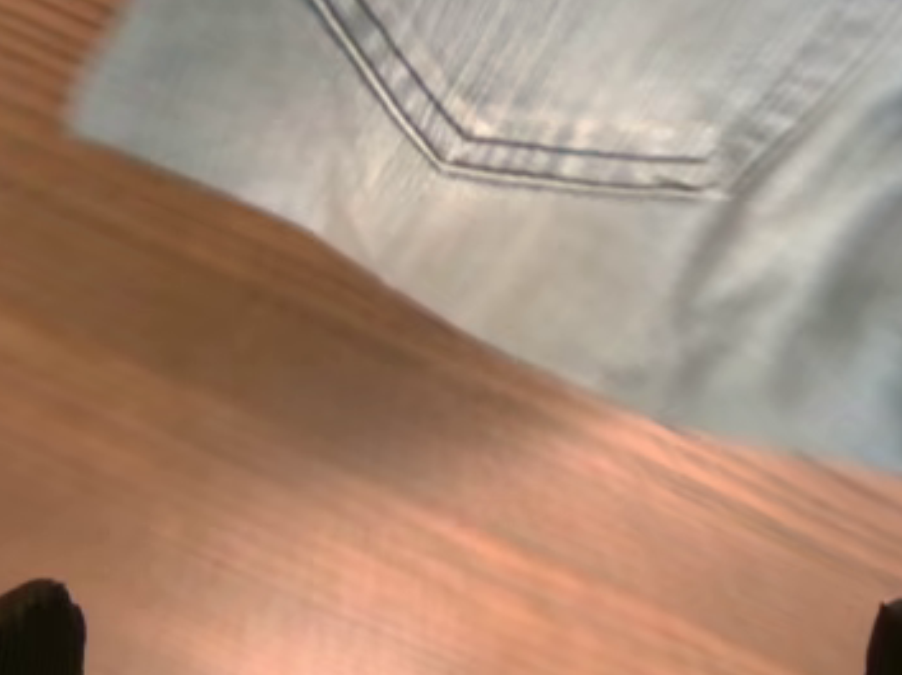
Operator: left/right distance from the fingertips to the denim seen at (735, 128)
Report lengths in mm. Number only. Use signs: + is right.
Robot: +56
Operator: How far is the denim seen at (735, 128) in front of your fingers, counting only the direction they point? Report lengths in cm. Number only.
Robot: 10.9
